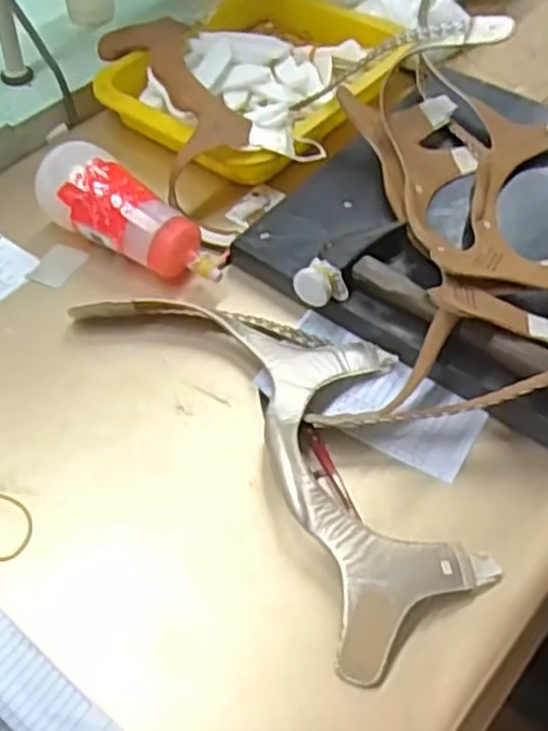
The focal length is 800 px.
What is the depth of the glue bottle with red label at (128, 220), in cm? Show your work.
Endpoints: (46, 154), (217, 281)
Physical size ≈ 15.9 cm
Size in the image = √((217 - 46)² + (281 - 154)²) = 213 px
Distance = focal length × physical size / size in the image = 800 × 15.9 / 213 = 59.7 cm
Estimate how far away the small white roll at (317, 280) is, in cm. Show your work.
Endpoints: (292, 287), (347, 287)
Physical size ≈ 3.7 cm
Size in the image = 347 - 292 = 55 px
Distance = focal length × physical size / size in the image = 800 × 3.7 / 55 = 53.8 cm
